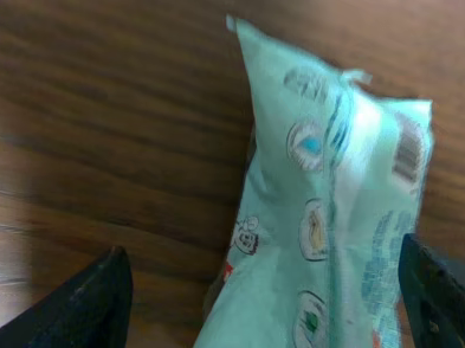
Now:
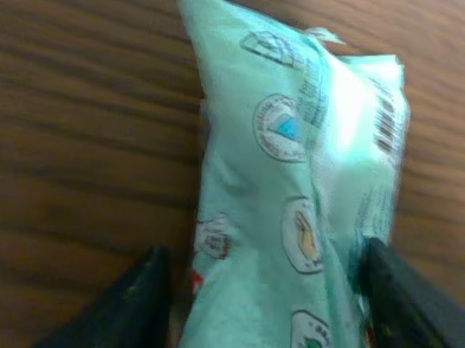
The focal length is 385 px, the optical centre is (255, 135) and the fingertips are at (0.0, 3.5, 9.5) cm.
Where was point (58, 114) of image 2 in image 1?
[150, 129]
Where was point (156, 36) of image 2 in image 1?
[229, 64]
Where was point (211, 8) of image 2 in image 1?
[264, 50]
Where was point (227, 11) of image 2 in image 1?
[276, 52]
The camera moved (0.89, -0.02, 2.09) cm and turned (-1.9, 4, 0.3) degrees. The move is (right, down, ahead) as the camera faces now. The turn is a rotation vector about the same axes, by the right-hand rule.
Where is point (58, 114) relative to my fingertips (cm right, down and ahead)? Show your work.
Same point in image 1: (150, 129)
Lens distortion: small
Without the rotation = (150, 129) rotated by (1.9, -4, -0.3) degrees = (120, 117)
Parallax in x = 120 − 58 = 62 px
Pixels from centre = 120 − 255 = -135 px
Depth = (focal length × move right − pixels from centre × move ahead) / parallax = (385 × 0.89 − (-135) × 2.09) / 62 = (342.65 − (-282.15)) / 62 = 624.8 / 62 = 10.1 cm
Right of the camera = (x − centre x) × depth / focal length = (58 − 255) × 10.1 / 385 = -5.2 cm
Down from the camera = (y − centre y) × depth / focal length = (114 − 135) × 10.1 / 385 = -0.6 cm
From the fingertips = (right, down, depth) − fingertips = (-5.2, -0.6, 10.1) − (0.0, 3.5, 9.5) = (-5.2, -4.1, 0.6) cm
Between the fingers? no
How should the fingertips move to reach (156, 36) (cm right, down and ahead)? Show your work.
Same point in image 1: (229, 64)
Lens distortion: small
Without the rotation = (229, 64) rotated by (1.9, -4, -0.3) degrees = (201, 50)
Parallax in x = 201 − 156 = 45 px
Pixels from centre = 201 − 255 = -54 px
Depth = (focal length × move right − pixels from centre × move ahead) / parallax = (385 × 0.89 − (-54) × 2.09) / 45 = (342.65 − (-112.86)) / 45 = 455.51 / 45 = 10.1 cm
Right of the camera = (x − centre x) × depth / focal length = (156 − 255) × 10.1 / 385 = -2.6 cm
Down from the camera = (y − centre y) × depth / focal length = (36 − 135) × 10.1 / 385 = -2.6 cm
From the fingertips = (right, down, depth) − fingertips = (-2.6, -2.6, 10.1) − (0.0, 3.5, 9.5) = (-2.6, -6.1, 0.6) cm
Between the fingers? no
